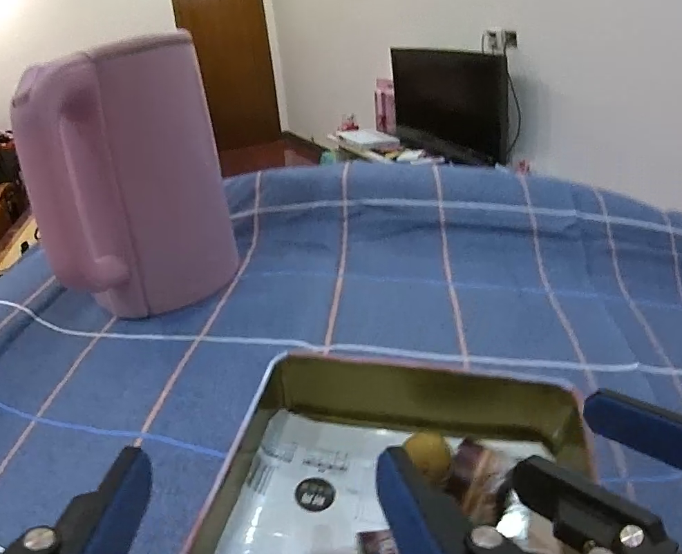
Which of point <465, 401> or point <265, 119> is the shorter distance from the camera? Point <465, 401>
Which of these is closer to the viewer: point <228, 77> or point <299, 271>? Point <299, 271>
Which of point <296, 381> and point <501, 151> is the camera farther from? Point <501, 151>
